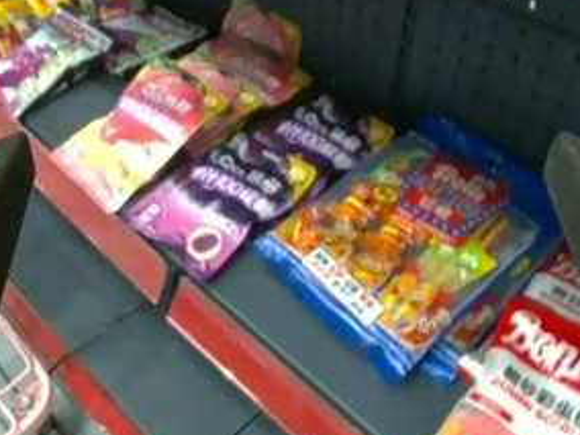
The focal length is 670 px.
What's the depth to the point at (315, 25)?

73.1 cm

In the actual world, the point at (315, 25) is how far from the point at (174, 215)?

27.6 cm

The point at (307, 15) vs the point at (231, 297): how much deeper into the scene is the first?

17.1 cm

